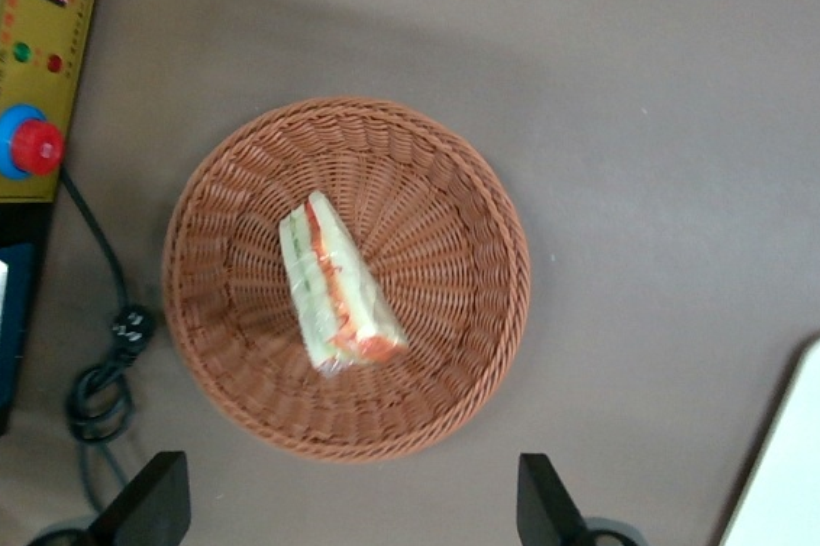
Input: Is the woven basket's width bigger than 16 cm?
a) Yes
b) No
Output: a) Yes
